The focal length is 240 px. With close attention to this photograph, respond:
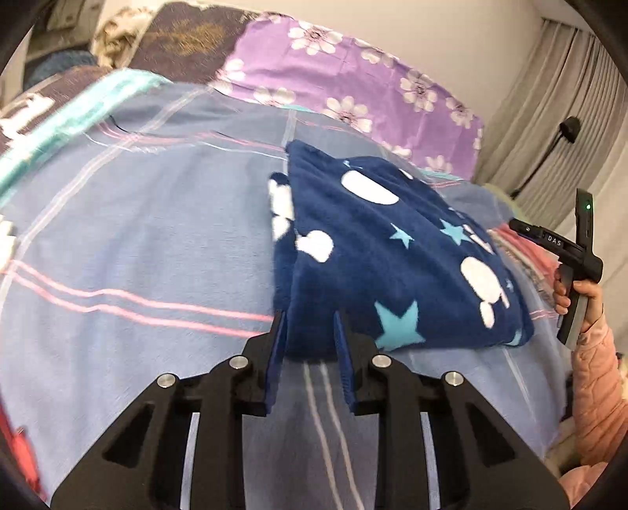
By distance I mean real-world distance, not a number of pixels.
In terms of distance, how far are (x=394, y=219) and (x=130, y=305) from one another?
244 mm

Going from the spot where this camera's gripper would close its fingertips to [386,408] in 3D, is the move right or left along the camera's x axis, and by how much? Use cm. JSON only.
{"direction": "right", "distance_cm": 2.2}

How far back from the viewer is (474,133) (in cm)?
110.1

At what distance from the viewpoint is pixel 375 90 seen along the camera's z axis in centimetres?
92.0

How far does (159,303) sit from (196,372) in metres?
0.057

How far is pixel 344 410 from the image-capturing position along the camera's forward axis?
5.34 inches

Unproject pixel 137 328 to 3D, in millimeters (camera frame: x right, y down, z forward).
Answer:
(-117, 49, 127)

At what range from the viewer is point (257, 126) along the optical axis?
20.57 inches

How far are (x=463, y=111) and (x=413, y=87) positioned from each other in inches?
15.63

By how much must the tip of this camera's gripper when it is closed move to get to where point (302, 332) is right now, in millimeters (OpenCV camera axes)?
(-6, 14, 16)

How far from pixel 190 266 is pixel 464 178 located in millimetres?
1512

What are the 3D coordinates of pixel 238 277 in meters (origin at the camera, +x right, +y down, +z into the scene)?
(-0.057, 0.018, 0.184)

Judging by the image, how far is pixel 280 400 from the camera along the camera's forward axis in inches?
5.10

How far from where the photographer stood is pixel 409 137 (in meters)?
1.038

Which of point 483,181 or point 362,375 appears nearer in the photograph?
point 362,375

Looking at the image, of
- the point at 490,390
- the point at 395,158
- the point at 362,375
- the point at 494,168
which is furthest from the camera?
the point at 494,168

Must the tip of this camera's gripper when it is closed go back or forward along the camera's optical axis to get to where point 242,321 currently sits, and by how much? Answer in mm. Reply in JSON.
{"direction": "forward", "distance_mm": 31}

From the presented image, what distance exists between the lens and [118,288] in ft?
0.454

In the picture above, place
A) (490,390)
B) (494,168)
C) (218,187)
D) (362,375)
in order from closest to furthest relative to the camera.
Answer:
1. (362,375)
2. (490,390)
3. (218,187)
4. (494,168)

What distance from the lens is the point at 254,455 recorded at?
0.100m

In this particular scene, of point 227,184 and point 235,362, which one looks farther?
point 227,184

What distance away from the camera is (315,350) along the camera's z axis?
15.1 cm

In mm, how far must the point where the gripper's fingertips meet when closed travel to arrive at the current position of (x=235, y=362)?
60

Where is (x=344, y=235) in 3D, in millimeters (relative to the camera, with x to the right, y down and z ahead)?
(27, -16, 190)

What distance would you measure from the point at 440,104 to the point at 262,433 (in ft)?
4.927

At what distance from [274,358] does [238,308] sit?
0.300 feet

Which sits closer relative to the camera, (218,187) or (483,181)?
(218,187)
